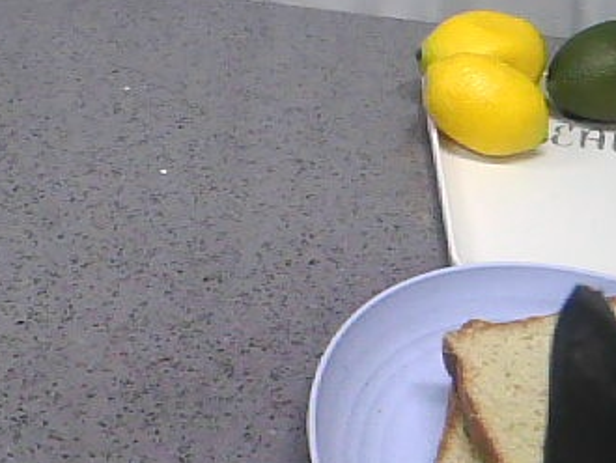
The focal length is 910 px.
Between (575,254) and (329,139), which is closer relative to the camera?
(575,254)

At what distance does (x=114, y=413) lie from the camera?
373mm

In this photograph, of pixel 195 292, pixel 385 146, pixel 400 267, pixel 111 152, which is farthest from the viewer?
pixel 385 146

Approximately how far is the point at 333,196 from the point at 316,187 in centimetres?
1.3

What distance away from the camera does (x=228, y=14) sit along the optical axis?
726 mm

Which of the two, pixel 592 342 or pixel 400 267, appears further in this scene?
pixel 400 267

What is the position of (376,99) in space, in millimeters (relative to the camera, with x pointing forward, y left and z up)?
(630, -47, 91)

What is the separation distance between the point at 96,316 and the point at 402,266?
0.523ft

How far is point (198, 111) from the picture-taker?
0.59m

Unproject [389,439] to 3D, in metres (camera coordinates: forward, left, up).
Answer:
(0.373, -0.032, -0.083)

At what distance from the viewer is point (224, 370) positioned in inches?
15.76

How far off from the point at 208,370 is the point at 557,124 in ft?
1.10

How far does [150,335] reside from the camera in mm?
413

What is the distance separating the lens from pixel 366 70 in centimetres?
66.7

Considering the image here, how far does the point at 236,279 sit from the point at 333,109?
199 millimetres

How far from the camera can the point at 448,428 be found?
356mm

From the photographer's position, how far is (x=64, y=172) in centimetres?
51.3

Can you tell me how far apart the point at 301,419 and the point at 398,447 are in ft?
0.14

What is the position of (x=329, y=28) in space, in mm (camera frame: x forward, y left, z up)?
(724, -17, 162)

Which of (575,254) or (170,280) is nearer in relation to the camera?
(170,280)

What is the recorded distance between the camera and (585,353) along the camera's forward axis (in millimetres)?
101

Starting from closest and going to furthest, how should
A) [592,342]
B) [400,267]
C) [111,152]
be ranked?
[592,342] < [400,267] < [111,152]

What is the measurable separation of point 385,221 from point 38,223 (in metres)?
0.19
